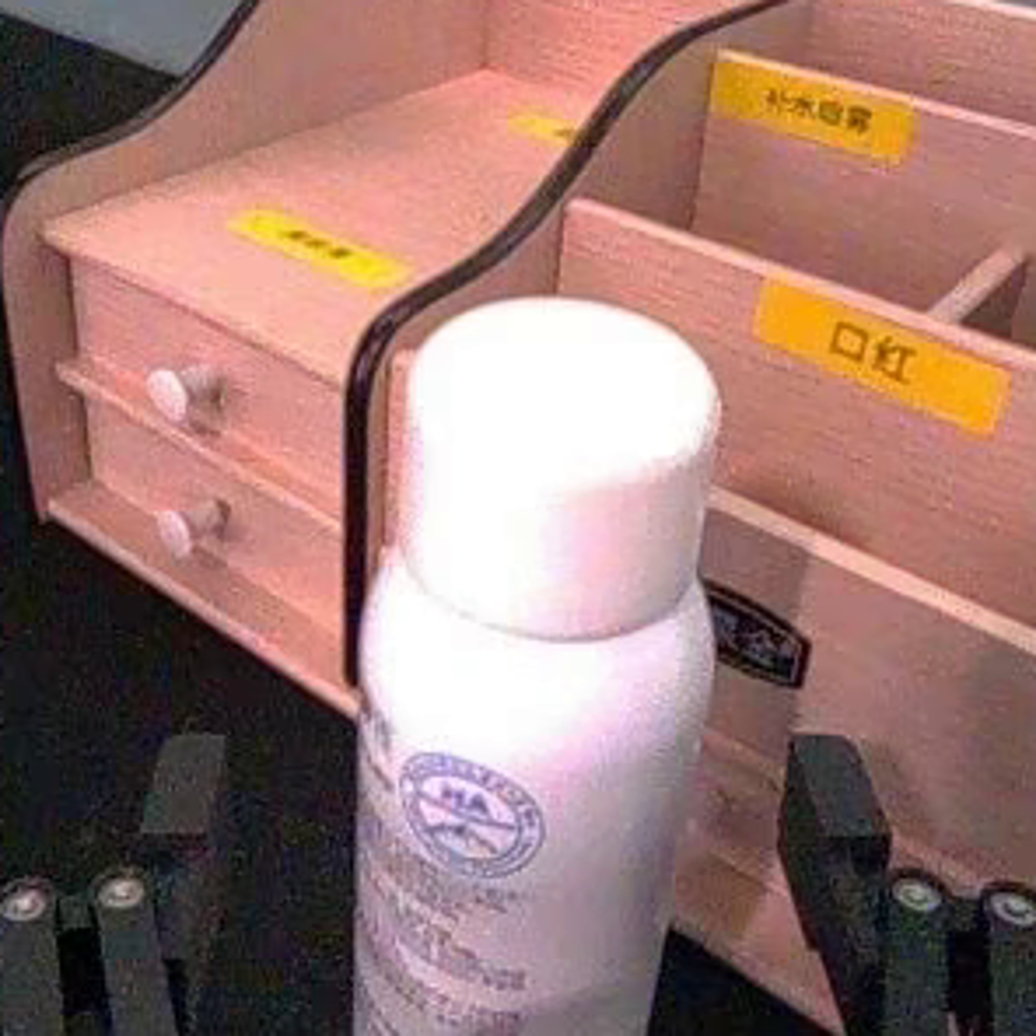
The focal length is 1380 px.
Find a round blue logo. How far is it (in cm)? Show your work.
Position in the image: (470, 817)
Edge pixels: (400, 783), (538, 852)
Size in pixels = sqrt((538 - 400)^2 + (852 - 783)^2) = 154 px
True size: about 1.8 cm
Depth = focal length * true size / size in pixels = 1380 * 1.8 / 154 = 16.1 cm
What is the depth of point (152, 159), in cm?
34.7
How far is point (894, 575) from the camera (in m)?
0.214
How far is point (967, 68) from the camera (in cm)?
34.2
